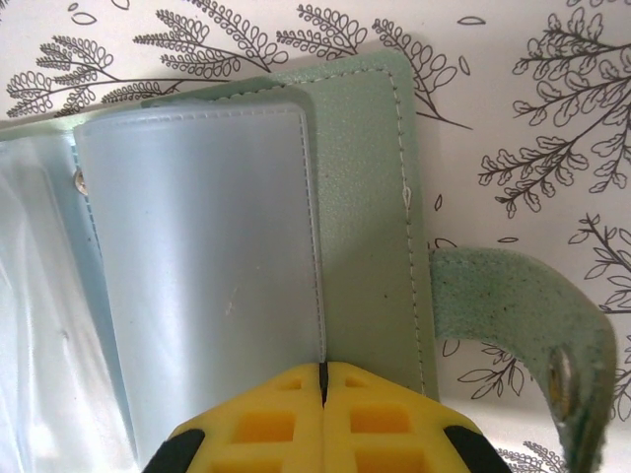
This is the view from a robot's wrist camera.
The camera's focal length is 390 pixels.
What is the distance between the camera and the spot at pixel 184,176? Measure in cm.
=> About 8.0 cm from the camera.
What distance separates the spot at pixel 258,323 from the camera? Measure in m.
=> 0.087 m or so.
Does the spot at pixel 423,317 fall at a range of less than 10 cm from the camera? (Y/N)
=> Y.
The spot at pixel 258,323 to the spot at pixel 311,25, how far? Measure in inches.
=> About 2.6 in apart.
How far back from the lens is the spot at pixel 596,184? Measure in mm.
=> It's 76 mm away.
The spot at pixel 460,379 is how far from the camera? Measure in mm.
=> About 92 mm.
